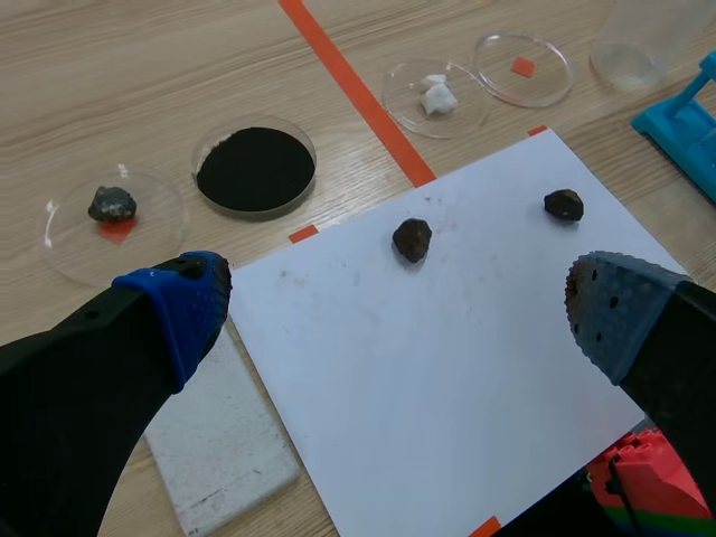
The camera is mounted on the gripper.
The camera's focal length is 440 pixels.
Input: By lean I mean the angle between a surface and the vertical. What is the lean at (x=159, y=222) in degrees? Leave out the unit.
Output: 76
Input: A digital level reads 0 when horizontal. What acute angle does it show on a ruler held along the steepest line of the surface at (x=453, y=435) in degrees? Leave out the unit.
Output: 3
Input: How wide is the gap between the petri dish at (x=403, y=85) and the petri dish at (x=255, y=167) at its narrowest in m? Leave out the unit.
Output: 0.074
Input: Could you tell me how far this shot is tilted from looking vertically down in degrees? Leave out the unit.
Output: 26
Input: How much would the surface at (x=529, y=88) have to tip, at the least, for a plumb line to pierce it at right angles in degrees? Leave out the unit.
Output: 1
